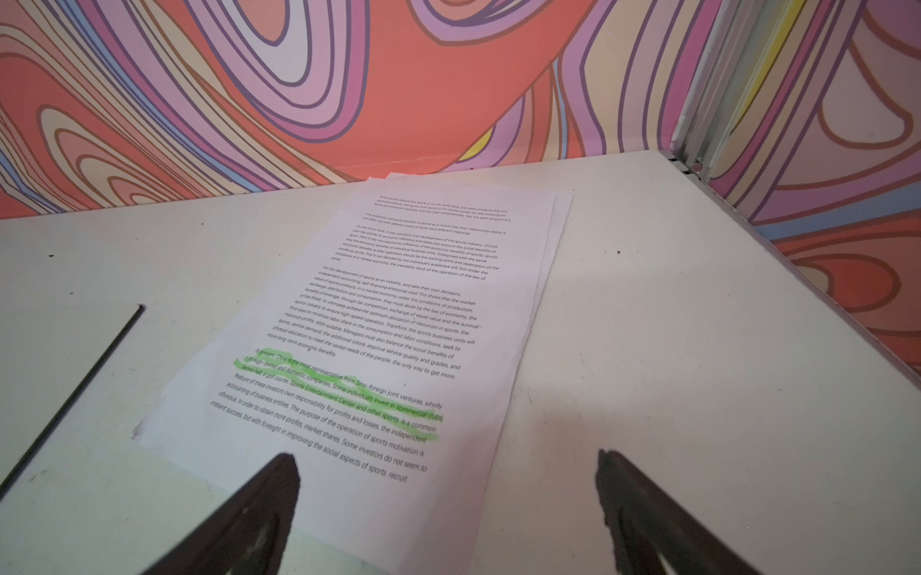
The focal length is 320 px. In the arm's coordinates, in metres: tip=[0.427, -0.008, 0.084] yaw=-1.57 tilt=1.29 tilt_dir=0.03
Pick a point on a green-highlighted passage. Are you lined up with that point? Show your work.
Green-highlighted passage: at (286, 368)
Going straight down, the gripper lands at: (456, 535)
Error right in the picture ≈ -0.110 m
Error up in the picture ≈ 0.088 m
Picture right, in the arm's axes = (cos(yaw), sin(yaw)) = (cos(-1.57), sin(-1.57)) = (0.001, -1.000)
Picture up, in the arm's axes = (-sin(yaw), cos(yaw)) = (1.000, 0.001)
Move = error right · picture right + error up · picture up = -0.110 · (0.001, -1.000) + 0.088 · (1.000, 0.001) = (0.088, 0.110) m
Target = tip + move = (0.427, -0.008) + (0.088, 0.110) = (0.515, 0.102) m
Length of the move = √(0.088² + 0.110²) = 0.141 m
Lined up (within 0.02 m)? 0.141 ≥ 0.02, so no
